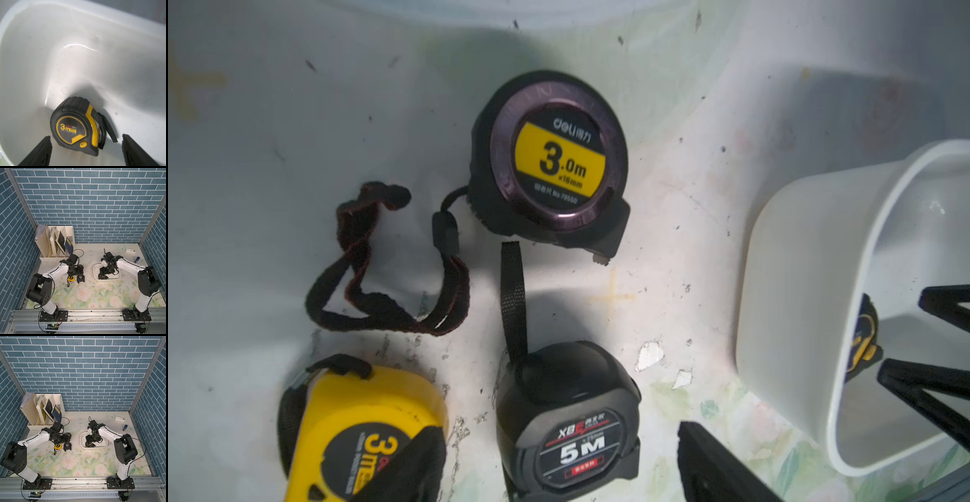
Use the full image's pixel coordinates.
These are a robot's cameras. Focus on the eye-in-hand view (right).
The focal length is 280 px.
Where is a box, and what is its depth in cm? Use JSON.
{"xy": [818, 303], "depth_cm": 13.3}
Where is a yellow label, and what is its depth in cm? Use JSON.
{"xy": [550, 160], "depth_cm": 9.8}
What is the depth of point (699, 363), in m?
0.190
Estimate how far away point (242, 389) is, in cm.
11.3
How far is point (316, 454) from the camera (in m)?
0.104
